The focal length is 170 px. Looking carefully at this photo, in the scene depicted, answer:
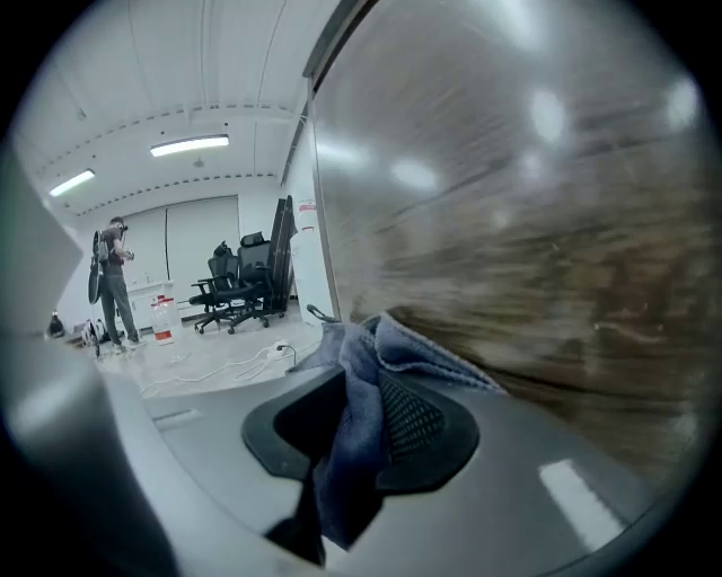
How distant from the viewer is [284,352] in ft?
3.107

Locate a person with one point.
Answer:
(114, 282)

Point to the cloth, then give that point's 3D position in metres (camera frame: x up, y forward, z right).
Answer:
(359,383), at (-0.061, 0.099, -0.005)

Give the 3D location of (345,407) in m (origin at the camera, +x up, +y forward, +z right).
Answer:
(-0.078, 0.096, -0.014)

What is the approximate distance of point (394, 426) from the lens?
84 millimetres

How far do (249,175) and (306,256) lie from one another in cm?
307.6

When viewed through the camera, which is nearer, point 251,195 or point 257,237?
point 257,237

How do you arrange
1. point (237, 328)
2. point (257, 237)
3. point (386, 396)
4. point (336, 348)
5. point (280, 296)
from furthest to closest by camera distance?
1. point (280, 296)
2. point (257, 237)
3. point (237, 328)
4. point (336, 348)
5. point (386, 396)

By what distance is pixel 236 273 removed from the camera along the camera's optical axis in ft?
7.602

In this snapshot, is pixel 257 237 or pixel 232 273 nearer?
pixel 257 237

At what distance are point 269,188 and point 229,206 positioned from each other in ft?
2.891

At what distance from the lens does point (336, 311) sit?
6.53 inches

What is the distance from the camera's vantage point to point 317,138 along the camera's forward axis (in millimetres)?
137

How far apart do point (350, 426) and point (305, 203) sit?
1.581 meters

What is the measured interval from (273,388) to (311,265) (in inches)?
50.95

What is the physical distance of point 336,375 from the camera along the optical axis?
91mm

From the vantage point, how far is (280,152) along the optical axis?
91.09 inches

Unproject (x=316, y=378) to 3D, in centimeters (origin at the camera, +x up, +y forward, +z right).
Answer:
(-4.8, 8.2, -2.7)

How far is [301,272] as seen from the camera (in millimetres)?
1375
